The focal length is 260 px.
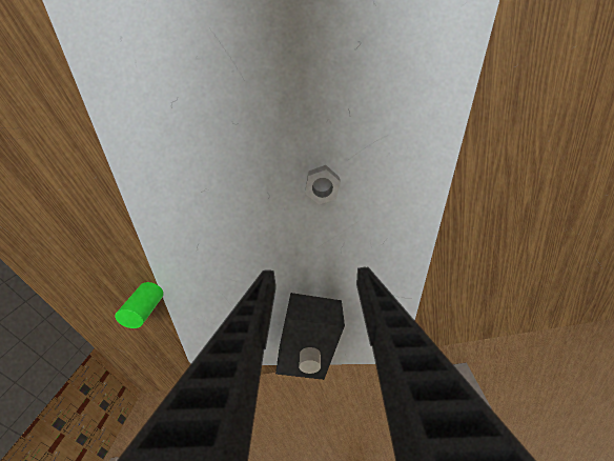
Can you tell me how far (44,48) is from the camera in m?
0.176

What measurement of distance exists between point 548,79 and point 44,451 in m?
2.173

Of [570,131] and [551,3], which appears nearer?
[551,3]

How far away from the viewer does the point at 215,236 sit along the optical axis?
243 mm

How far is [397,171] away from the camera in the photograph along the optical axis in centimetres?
20.8

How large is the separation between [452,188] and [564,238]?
12.9cm

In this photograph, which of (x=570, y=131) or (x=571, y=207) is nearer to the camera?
(x=570, y=131)

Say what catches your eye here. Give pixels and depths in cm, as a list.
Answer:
- box (309, 331): 25.2 cm
- nut (326, 194): 21.1 cm
- cylinder (139, 305): 24.7 cm
- cap (309, 360): 25.1 cm

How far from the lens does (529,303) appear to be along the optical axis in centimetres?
27.6

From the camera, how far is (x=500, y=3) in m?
0.155

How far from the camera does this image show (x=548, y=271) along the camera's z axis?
0.832ft

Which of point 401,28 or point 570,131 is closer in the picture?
point 401,28

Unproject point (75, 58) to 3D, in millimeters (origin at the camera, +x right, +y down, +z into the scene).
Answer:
(-154, -115, 177)

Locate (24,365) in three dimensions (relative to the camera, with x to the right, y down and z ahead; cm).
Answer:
(-43.1, 20.6, 40.8)

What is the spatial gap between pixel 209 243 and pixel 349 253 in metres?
0.134

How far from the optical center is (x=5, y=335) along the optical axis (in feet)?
1.297

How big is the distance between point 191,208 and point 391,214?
17.7 centimetres

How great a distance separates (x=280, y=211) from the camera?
228 millimetres
